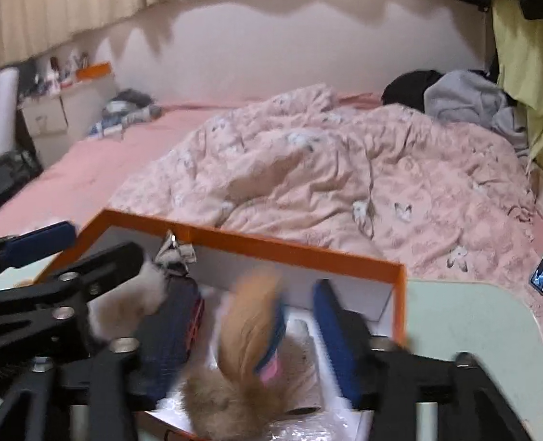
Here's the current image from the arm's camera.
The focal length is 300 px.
- Which one is closer to the lens, the point at (338, 83) or the point at (94, 410), in this image?
- the point at (94, 410)
- Measure how much further back the point at (315, 28) is relative to the point at (201, 335). (Unit: centimeters) A rough figure will do.
- approx. 84 cm
- How far is it from the point at (214, 82) over to the point at (94, 410), in centimeters? A rough figure will do.
- approx. 146 cm
- Let me know the depth of the point at (214, 82). (Unit: centimeters) A rough figure will do.
- approx. 131 cm
- The point at (46, 299) and the point at (155, 30): which of them is farther from the lens?
- the point at (155, 30)
- Not the pixel distance, the real one: how far is the point at (201, 335) from the point at (315, 28), in centimeters? A rough figure will do.
- approx. 125 cm
- In the actual world, the point at (46, 299) is how far from the point at (338, 83), in centimeters? A rough figure will do.
- approx. 132 cm
